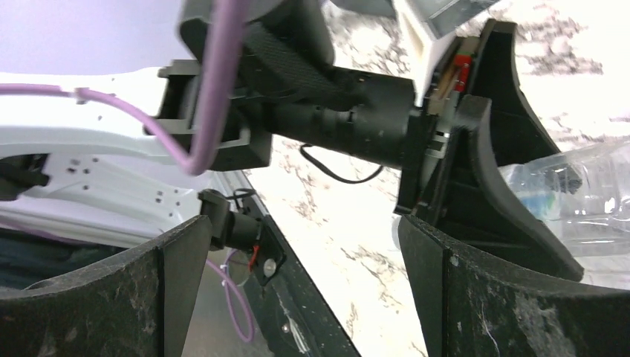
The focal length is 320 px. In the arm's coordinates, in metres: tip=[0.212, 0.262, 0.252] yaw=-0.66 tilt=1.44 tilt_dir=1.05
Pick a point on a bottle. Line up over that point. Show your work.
Bottle: at (582, 212)
Where the gripper would land: (489, 286)
Error right in the image ≈ 0.094 m
Error up in the image ≈ 0.010 m
Image right, in the arm's axes = (cos(yaw), sin(yaw)) = (cos(-0.66), sin(-0.66)) = (0.790, -0.613)
Image up, in the arm's axes = (-sin(yaw), cos(yaw)) = (0.613, 0.790)
Move = error right · image right + error up · image up = 0.094 · (0.790, -0.613) + 0.010 · (0.613, 0.790) = (0.080, -0.050) m
New position = tip + move = (0.212, 0.262) + (0.080, -0.050) = (0.292, 0.212) m
Distance to move = √(0.080² + (-0.050)²) = 0.094 m
Lined up already (within 0.02 m)? 0.094 ≥ 0.02, so no
